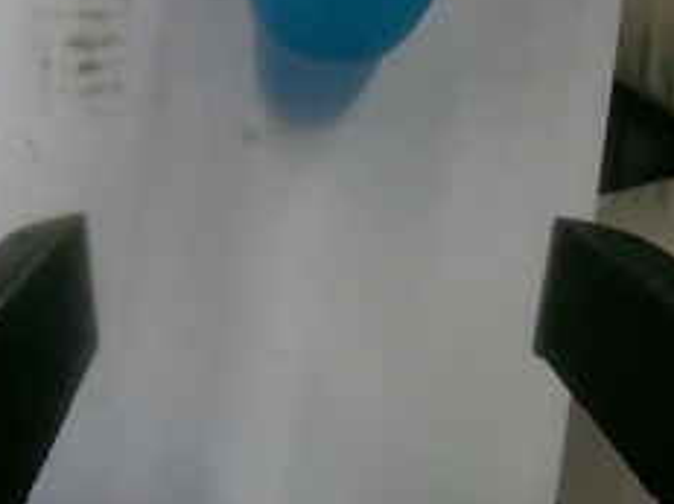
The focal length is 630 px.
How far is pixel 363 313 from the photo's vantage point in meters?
0.300

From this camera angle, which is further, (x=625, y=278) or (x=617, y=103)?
(x=617, y=103)

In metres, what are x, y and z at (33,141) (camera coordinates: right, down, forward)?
(-0.141, -0.052, 0.276)

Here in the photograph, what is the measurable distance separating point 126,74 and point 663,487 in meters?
0.261

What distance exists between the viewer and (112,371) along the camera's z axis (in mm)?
291

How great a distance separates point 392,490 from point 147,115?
0.694 feet

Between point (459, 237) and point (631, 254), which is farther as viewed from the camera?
point (459, 237)

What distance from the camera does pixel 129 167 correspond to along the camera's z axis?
0.926 ft

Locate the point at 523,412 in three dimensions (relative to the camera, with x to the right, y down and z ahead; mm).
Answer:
(86, 75, 312)

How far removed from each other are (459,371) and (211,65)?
183 millimetres

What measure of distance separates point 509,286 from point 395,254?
55 mm

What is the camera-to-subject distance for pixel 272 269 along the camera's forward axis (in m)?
0.294

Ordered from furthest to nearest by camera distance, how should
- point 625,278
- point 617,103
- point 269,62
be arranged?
point 617,103 → point 269,62 → point 625,278

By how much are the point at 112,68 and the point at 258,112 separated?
0.070 m

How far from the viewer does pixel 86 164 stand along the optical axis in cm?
28.0

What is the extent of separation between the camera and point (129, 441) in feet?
0.968

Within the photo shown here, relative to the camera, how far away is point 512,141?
299mm

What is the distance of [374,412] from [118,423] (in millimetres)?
122

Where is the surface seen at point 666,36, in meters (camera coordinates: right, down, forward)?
(0.217, -0.145, 0.447)

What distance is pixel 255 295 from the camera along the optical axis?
11.58 inches

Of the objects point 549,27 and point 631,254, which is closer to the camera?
point 631,254

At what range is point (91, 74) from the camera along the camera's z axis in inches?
10.86

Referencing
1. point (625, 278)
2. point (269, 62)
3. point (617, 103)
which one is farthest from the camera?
point (617, 103)
